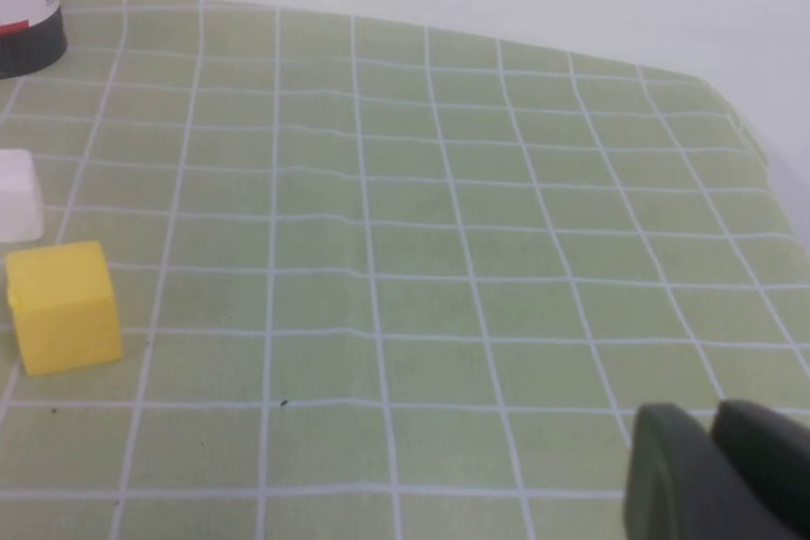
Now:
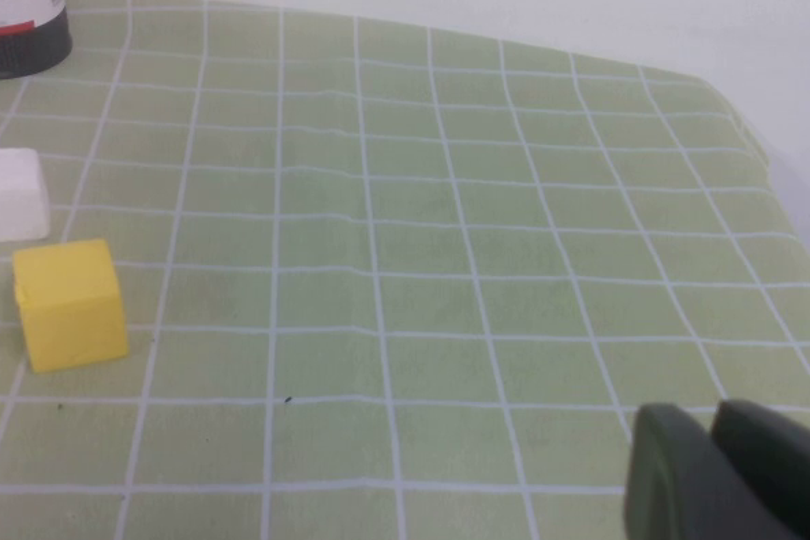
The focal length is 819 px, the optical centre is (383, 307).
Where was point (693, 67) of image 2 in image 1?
[691, 67]
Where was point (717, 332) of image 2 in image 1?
[716, 334]
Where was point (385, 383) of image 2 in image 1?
[382, 386]
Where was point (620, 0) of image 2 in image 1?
out of view
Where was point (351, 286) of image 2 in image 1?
[348, 288]
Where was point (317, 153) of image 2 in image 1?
[314, 154]
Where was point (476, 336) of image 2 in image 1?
[473, 339]
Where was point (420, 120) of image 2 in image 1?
[417, 121]
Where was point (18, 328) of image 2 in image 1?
[11, 331]
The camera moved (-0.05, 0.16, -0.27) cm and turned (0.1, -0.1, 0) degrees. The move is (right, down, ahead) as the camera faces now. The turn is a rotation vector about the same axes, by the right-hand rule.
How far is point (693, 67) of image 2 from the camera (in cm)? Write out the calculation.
In image 1: (691, 67)
Lens distortion: small
With the camera's turn undone = (691, 67) rotated by (-0.1, 0.1, 0) degrees = (692, 68)
Shift in x = 692 − 693 = -1 px, too small to triangulate
Depth ≈ 60.7 cm
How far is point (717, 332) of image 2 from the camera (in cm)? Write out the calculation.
In image 1: (716, 334)
Lens distortion: small
With the camera's turn undone = (716, 334) rotated by (-0.1, 0.1, 0) degrees = (718, 335)
Shift in y = 335 − 332 = 3 px, too small to triangulate
Depth ≈ 40.0 cm
